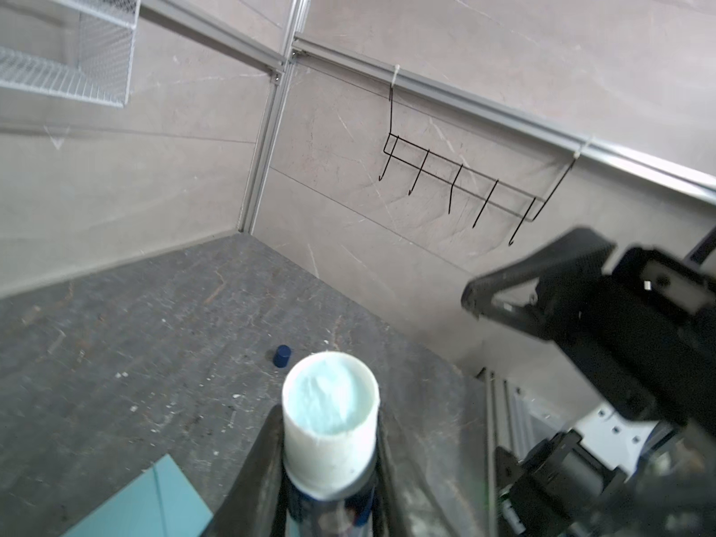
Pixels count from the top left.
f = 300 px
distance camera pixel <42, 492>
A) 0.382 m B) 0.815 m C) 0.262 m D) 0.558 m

C)

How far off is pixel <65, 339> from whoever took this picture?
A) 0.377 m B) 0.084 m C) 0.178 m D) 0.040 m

A)

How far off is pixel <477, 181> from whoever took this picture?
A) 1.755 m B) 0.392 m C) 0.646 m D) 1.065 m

C)

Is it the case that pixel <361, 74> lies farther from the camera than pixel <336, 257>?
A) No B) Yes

A)

